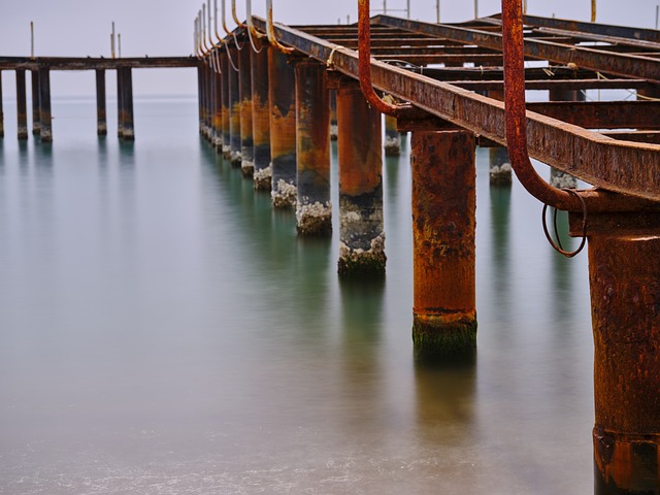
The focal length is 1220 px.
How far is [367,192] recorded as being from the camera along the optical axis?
1090 cm

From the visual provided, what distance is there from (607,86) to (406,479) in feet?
9.79

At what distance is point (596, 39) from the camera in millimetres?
11719

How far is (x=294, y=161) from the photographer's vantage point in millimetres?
15984

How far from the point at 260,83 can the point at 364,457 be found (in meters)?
13.4

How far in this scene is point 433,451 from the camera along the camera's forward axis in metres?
6.22

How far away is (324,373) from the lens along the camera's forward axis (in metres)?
8.08

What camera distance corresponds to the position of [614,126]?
6168mm

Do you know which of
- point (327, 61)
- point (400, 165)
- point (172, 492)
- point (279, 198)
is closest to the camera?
point (172, 492)

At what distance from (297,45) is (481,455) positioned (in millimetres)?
6623

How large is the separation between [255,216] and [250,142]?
5220 mm

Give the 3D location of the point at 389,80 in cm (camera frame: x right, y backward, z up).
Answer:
(36, -734, 100)

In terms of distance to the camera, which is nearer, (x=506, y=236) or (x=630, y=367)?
(x=630, y=367)

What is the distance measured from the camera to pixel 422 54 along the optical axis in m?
11.3

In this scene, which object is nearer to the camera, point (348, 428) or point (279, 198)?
point (348, 428)

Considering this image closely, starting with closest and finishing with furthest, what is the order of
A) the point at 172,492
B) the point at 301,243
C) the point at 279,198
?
the point at 172,492, the point at 301,243, the point at 279,198

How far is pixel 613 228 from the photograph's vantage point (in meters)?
4.31

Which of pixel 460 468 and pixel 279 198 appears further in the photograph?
pixel 279 198

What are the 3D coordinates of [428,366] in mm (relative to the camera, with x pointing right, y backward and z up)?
(635, -7871, -768)

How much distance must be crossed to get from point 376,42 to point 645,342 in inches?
327

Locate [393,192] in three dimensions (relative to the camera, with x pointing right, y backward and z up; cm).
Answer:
(109, -2105, 95)

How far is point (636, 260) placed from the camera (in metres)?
4.24

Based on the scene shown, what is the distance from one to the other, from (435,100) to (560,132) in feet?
6.10
